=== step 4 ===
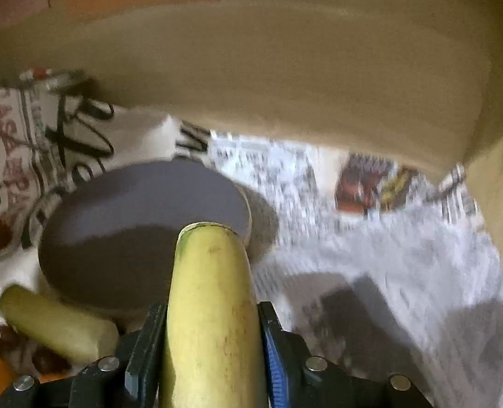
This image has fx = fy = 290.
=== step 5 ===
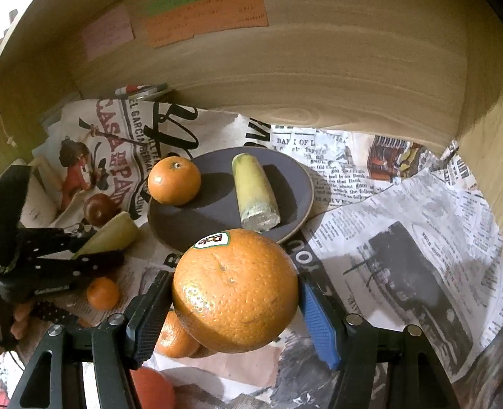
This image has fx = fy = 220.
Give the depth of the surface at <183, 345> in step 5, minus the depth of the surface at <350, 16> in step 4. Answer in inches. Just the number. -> -4.4
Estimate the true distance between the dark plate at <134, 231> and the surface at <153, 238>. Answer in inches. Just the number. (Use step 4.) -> 0.9
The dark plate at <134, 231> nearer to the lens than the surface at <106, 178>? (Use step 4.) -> yes
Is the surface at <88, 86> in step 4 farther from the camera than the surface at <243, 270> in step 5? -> yes
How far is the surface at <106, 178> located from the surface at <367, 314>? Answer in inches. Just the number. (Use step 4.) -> 11.4
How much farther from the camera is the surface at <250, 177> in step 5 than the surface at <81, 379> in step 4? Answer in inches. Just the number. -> 7.0
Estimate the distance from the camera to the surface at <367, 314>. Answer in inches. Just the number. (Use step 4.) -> 7.7
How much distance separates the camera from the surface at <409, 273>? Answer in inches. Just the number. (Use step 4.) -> 9.2
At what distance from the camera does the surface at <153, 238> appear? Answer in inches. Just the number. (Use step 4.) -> 9.4
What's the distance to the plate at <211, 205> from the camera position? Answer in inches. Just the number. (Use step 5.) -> 10.3
